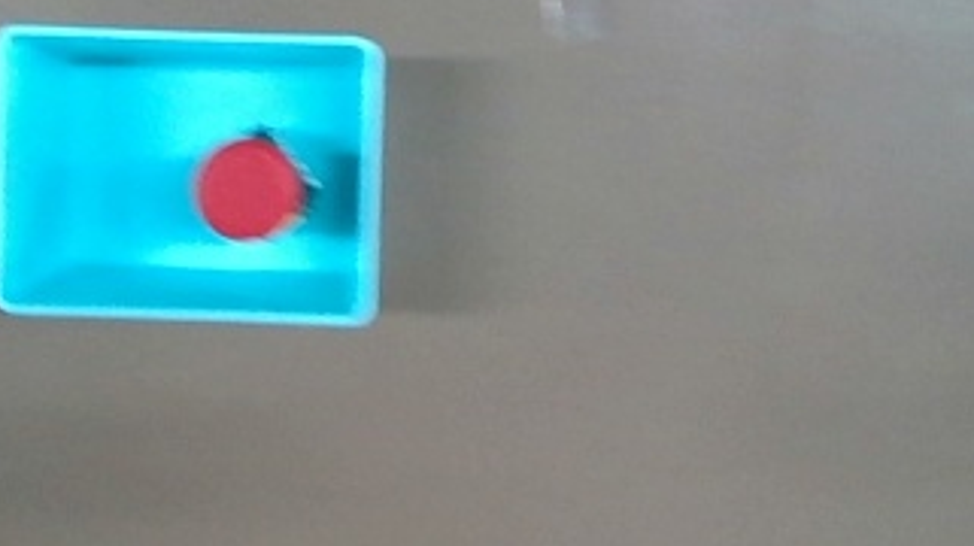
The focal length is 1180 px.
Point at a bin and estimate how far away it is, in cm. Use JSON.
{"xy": [43, 259], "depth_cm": 48.0}
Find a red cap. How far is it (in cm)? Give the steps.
Position in the image: (247, 189)
Edges: (206, 223), (289, 161)
Size in pixels = √((289 − 206)² + (223 − 161)²) = 104 px
True size ≈ 3.8 cm
Distance = focal length × true size ÷ size in pixels = 1180 × 3.8 ÷ 104 = 43.1 cm
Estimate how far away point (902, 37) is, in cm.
51.1
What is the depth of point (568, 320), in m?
0.52
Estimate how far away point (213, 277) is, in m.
0.50
